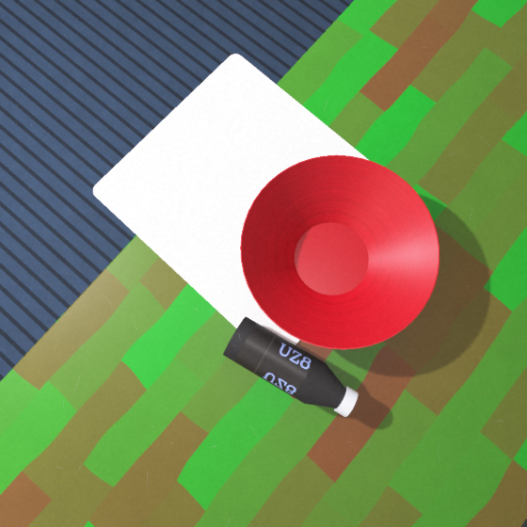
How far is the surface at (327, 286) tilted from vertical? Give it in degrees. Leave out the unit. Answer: 90
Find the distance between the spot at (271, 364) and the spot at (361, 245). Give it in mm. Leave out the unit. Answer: 186
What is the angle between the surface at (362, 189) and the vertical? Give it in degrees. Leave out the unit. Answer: 47
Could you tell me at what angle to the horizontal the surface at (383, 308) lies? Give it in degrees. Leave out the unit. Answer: 42
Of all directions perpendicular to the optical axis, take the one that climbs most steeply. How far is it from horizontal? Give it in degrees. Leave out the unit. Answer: 11
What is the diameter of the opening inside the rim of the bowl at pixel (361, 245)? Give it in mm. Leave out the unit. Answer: 215
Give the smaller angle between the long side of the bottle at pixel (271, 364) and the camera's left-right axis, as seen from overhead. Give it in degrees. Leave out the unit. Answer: 30
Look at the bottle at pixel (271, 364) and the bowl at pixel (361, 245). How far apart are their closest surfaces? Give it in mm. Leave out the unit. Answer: 22
